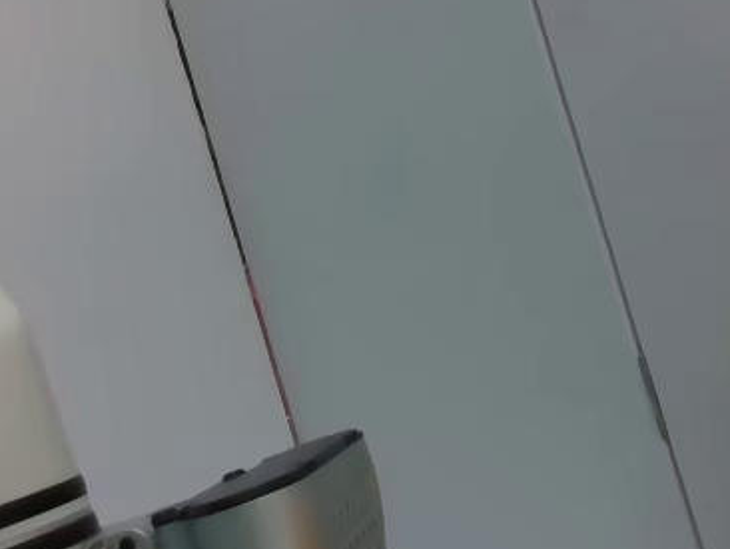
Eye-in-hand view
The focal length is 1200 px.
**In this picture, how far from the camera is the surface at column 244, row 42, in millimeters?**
889

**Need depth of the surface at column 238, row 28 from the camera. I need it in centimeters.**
89.1

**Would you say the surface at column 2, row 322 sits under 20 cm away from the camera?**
No

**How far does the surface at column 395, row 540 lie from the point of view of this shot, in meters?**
0.859

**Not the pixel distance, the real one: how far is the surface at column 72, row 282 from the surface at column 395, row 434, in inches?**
10.2

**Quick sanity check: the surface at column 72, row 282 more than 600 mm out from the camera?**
Yes

